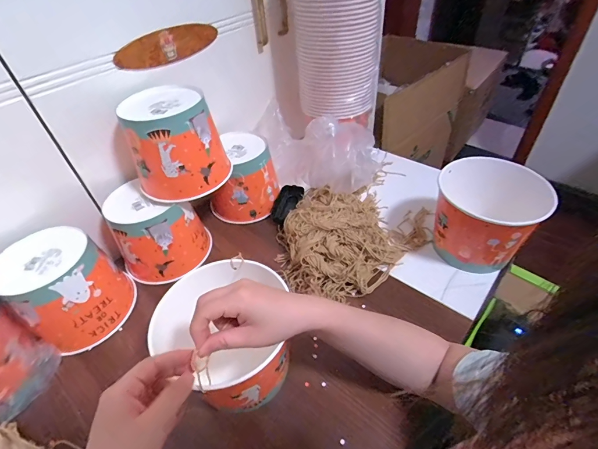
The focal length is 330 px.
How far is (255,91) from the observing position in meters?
0.75

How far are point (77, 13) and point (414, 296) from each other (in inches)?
35.55

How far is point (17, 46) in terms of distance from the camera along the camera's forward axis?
2.287 ft

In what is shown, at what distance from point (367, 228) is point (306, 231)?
4.96 inches

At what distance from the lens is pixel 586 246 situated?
0.73 meters

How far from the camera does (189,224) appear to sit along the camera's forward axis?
0.59 meters

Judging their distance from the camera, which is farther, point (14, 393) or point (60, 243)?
point (60, 243)

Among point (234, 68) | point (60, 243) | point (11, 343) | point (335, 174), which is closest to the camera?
point (11, 343)

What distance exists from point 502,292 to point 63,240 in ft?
3.41

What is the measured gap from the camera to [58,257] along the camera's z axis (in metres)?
0.49

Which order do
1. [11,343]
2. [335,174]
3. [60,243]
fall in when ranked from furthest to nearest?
[335,174]
[60,243]
[11,343]

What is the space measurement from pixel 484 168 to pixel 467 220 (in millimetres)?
144

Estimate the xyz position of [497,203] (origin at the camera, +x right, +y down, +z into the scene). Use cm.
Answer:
(34.7, -3.6, 57.3)

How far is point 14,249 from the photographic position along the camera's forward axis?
50.8cm

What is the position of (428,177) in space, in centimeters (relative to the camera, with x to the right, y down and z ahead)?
(31.8, -11.5, 80.8)

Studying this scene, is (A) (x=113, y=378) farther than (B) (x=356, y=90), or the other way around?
(B) (x=356, y=90)

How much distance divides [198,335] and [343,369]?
24.7 centimetres

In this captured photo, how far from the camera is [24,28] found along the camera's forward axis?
691 millimetres

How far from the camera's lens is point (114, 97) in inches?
26.67

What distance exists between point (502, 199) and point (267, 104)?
0.52 m

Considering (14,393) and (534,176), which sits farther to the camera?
(534,176)

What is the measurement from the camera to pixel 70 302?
46.6cm

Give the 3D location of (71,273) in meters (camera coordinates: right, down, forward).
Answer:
(-0.317, 0.069, 0.459)
